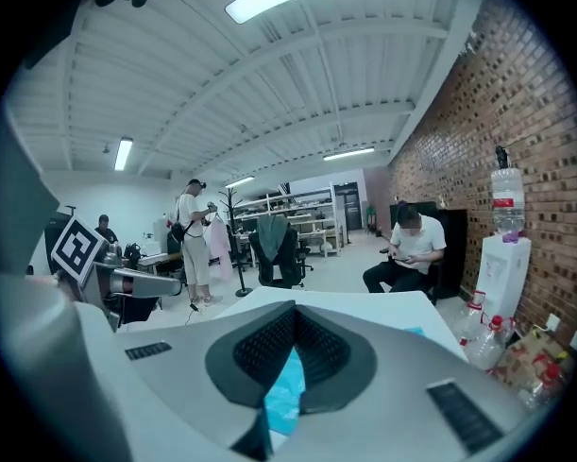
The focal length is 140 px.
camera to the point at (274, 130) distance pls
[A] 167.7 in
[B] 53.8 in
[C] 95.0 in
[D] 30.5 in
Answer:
[C]
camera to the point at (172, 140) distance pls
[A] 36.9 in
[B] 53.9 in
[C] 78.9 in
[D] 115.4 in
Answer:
[C]
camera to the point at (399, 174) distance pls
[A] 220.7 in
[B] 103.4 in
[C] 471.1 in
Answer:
[B]
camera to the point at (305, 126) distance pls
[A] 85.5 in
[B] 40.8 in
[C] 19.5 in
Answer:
[A]
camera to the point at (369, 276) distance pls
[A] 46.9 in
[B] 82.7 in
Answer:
[A]
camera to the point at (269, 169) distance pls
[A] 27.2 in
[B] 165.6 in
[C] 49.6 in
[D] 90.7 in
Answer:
[B]
